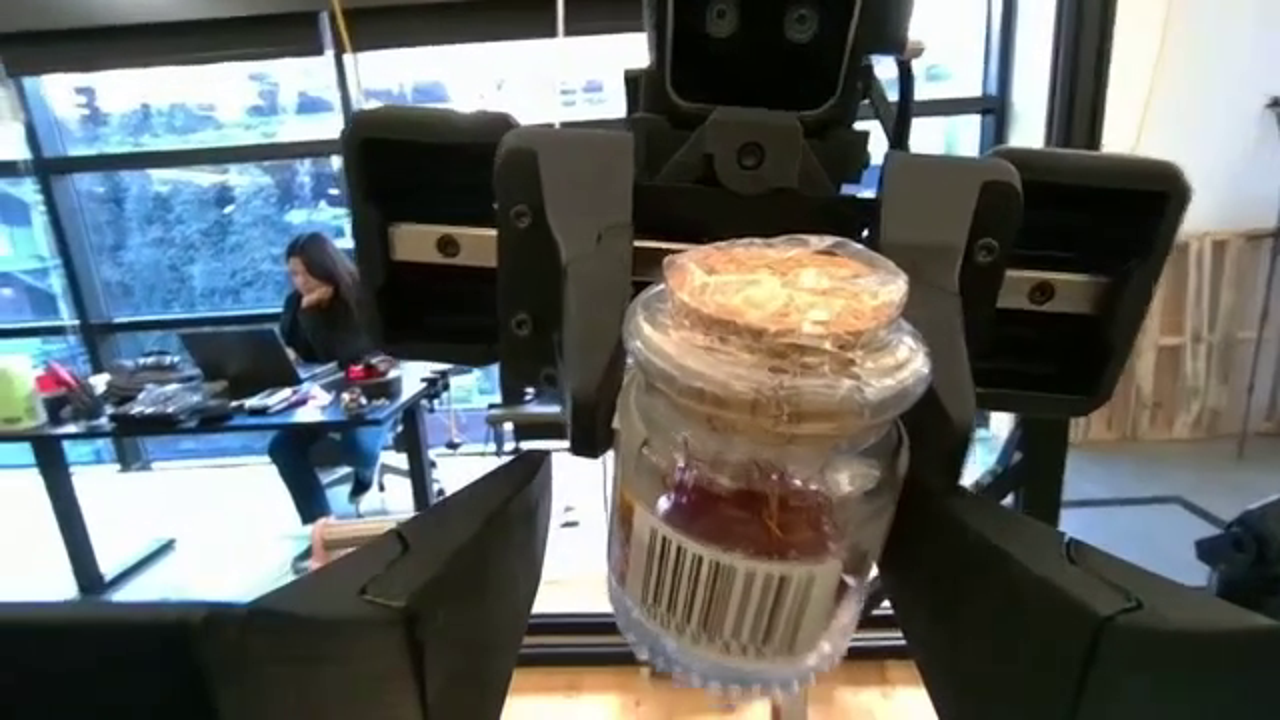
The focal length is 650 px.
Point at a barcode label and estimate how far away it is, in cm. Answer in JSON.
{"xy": [741, 607], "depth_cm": 8.3}
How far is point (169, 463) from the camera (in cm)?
376.2
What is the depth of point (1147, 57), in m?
3.109
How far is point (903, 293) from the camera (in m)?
0.081
